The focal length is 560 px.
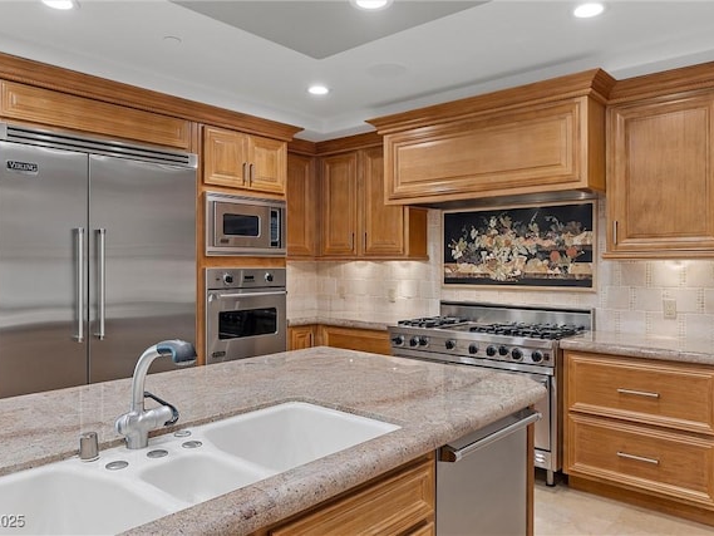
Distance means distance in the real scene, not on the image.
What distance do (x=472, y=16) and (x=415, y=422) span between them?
84.4 inches

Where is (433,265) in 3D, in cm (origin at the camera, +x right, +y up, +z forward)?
(64, 2, 468)

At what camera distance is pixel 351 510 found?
4.17 feet

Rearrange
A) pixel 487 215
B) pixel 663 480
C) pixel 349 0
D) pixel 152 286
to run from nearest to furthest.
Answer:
pixel 349 0, pixel 663 480, pixel 152 286, pixel 487 215

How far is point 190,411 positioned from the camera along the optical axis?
1666 millimetres

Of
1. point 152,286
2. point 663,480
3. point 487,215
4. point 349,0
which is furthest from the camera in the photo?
point 487,215

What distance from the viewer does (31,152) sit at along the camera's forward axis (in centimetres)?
305

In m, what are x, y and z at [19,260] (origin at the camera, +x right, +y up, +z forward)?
(-1.80, 0.04, 2.98)

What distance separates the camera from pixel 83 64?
3.29 m

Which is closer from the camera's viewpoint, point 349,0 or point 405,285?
point 349,0

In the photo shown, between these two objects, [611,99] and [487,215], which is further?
[487,215]

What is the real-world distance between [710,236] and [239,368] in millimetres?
2635

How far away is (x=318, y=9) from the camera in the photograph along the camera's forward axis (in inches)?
95.2

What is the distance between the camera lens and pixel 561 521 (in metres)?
2.97

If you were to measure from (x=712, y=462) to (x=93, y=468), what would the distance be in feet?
9.69

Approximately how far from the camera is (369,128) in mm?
4618

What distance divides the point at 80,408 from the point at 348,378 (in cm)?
91

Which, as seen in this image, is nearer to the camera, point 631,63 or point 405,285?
point 631,63

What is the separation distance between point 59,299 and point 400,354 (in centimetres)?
223

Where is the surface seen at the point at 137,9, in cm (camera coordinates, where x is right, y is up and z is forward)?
(-107, 126, 271)

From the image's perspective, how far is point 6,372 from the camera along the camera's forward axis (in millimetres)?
2957

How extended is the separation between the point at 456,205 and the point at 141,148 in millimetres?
2274

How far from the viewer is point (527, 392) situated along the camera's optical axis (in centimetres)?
190
